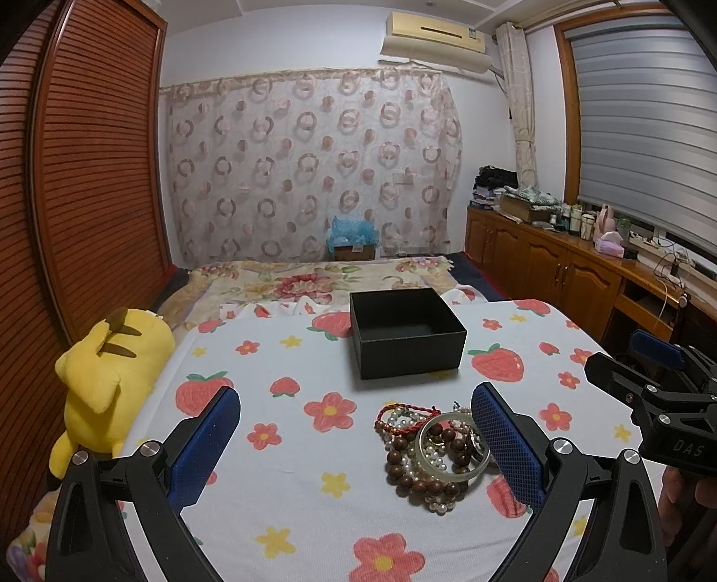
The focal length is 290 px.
Could you work out the distance between point (188, 97) and point (300, 401), in meters?
=> 2.42 meters
Please report the distance between the lens and point (300, 401). [meters]
=> 0.30 meters
How far does the camera sit from point (471, 182), in meters?
=> 2.20 meters
Please determine how far apart point (357, 110) and point (468, 108) are. [meters]
=> 0.94 meters
Can you tell me whether point (188, 97) or point (468, 108) is closer to the camera?
=> point (188, 97)
How far off is point (588, 265) from whoever took this picture, in meters?
=> 1.11 meters
